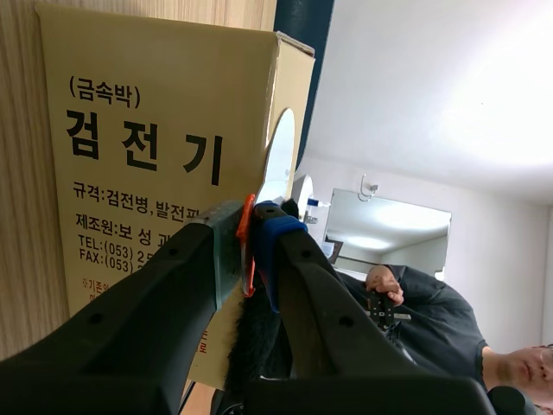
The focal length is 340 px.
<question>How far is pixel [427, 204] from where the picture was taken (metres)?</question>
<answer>Maybe 2.530 m.</answer>
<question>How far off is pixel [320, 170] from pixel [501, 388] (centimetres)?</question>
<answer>My estimate is 204.4 cm.</answer>
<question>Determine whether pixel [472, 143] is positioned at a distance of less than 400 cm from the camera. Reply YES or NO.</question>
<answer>YES</answer>
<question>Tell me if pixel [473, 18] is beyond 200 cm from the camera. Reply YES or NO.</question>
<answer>NO</answer>
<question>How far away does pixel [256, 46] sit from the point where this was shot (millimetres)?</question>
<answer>I'd estimate 119 mm.</answer>
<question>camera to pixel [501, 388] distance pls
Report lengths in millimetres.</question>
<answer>About 813 mm from the camera.</answer>
